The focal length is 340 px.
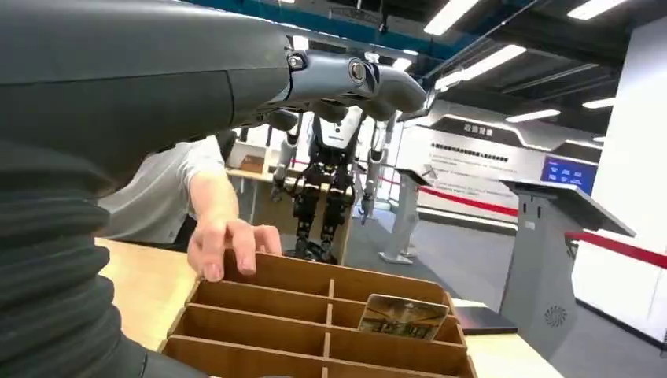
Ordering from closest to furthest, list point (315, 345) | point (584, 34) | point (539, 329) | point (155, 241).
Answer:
1. point (315, 345)
2. point (155, 241)
3. point (539, 329)
4. point (584, 34)

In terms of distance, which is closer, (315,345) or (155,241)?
(315,345)

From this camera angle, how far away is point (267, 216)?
2812 mm

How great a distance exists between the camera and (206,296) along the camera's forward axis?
0.260 metres

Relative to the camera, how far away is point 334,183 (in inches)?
84.99

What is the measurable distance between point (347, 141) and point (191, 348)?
191.3cm

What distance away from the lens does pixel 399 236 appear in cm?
340.5

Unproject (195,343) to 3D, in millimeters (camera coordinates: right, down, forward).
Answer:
(-79, 88, 199)

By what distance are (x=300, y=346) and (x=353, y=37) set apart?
420.2 cm

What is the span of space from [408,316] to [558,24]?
3.993 metres

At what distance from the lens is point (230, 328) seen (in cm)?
23.0

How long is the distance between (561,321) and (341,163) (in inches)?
54.16

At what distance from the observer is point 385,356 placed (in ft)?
0.777

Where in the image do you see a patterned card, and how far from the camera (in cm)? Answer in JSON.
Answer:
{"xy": [403, 316], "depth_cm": 22.7}

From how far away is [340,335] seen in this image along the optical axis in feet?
0.763

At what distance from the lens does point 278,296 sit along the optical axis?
26.0 centimetres

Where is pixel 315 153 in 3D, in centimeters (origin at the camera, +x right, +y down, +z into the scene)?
(-10.2, -23.9, 217.3)

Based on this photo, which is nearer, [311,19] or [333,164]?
[333,164]

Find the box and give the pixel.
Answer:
[260,314]
